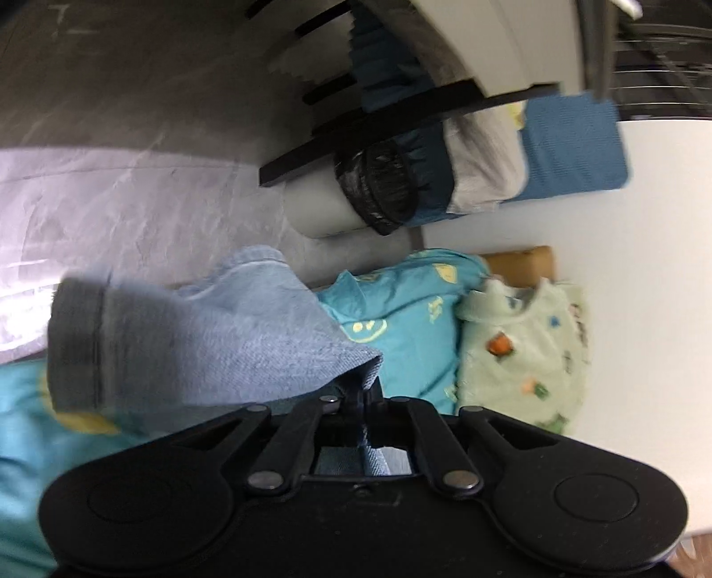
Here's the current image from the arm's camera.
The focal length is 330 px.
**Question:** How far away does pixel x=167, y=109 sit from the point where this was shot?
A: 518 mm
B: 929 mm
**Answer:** A

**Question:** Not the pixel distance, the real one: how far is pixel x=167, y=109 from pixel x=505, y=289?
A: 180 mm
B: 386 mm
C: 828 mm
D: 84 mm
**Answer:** C

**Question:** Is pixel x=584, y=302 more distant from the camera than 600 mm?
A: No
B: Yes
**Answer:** B

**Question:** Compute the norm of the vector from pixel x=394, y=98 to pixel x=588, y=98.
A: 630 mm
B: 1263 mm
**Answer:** A

